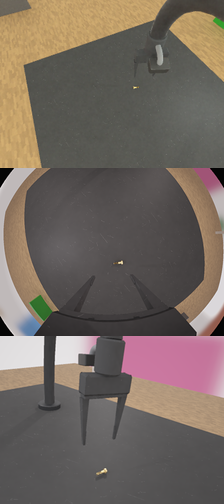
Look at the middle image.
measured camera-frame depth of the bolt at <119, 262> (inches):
9.5
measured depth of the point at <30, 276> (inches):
44.8
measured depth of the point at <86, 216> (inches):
9.4
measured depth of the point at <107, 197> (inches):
9.1
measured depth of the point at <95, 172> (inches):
8.5
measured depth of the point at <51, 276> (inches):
10.5
